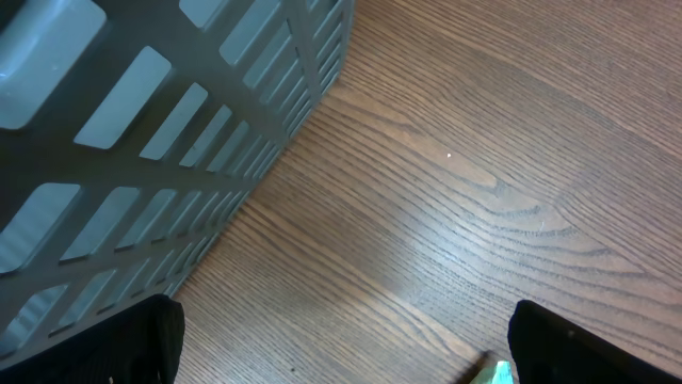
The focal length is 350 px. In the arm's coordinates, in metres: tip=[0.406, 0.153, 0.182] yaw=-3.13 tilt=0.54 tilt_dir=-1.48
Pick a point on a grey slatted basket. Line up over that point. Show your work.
Grey slatted basket: pixel (162, 91)
Going straight down, the gripper lands at: (351, 254)
Gap right in the image ≈ -0.052 m
Gap up in the image ≈ 0.064 m
Image right, in the arm's axes = (cos(yaw), sin(yaw)) = (cos(-3.13), sin(-3.13)) = (-1.000, -0.012)
Image up, in the arm's axes = (-sin(yaw), cos(yaw)) = (0.012, -1.000)
Move = gap right * image right + gap up * image up = -0.052 * (-1.000, -0.012) + 0.064 * (0.012, -1.000) = (0.053, -0.063) m
Goal = tip + move = (0.406, 0.153) + (0.053, -0.063) = (0.459, 0.090) m
Length of the move = sqrt(0.053^2 + (-0.063)^2) = 0.082 m
Lined up to begin with (within 0.02 m)? 0.082 >= 0.02, so no
